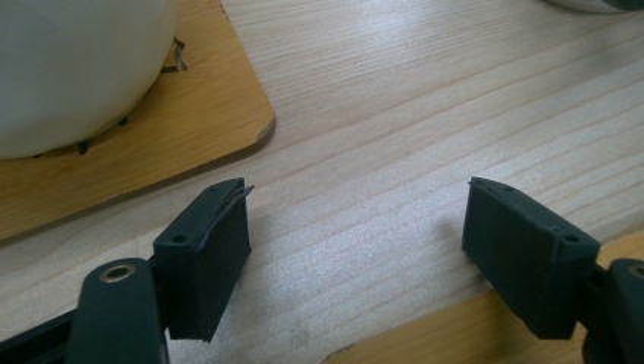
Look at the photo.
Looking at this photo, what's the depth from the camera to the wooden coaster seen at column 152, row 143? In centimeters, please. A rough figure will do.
Depth: 12 centimeters.

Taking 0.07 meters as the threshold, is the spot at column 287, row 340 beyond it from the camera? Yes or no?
Yes

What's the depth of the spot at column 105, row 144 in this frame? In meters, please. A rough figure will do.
The camera is 0.12 meters from the spot at column 105, row 144.

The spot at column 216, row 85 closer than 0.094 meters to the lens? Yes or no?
No

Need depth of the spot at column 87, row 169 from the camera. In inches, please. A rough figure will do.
About 4 inches from the camera.

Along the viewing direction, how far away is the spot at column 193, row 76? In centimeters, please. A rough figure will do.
That's 13 centimeters.

